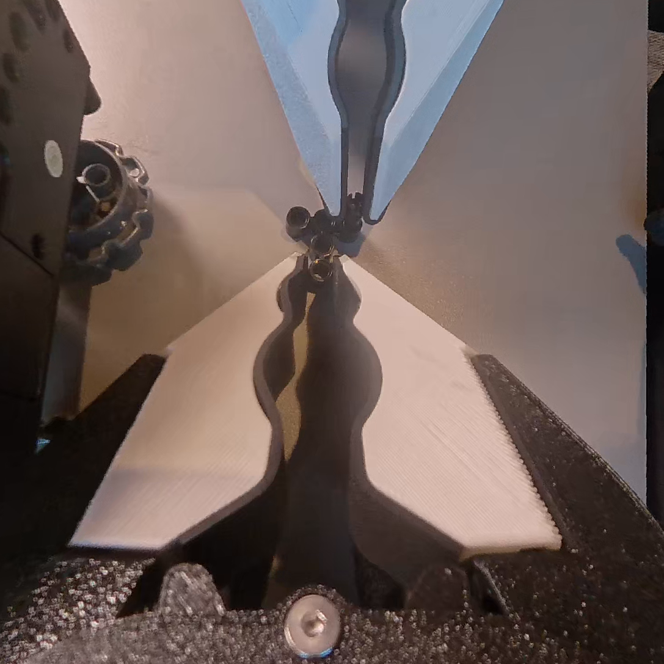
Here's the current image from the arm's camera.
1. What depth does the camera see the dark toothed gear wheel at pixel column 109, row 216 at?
130 mm.
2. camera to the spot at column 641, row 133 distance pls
182 mm.
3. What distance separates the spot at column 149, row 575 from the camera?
62 mm.
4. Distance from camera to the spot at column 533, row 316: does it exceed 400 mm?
No.
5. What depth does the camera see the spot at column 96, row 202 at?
139 mm.
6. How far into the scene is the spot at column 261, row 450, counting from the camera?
77 mm.
